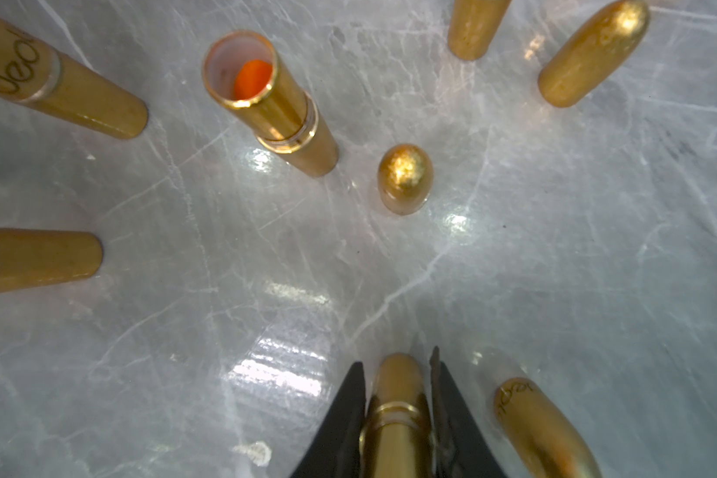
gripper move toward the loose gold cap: 4.2 centimetres right, 0.5 centimetres down, 1.1 centimetres back
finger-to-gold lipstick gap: 1.0 centimetres
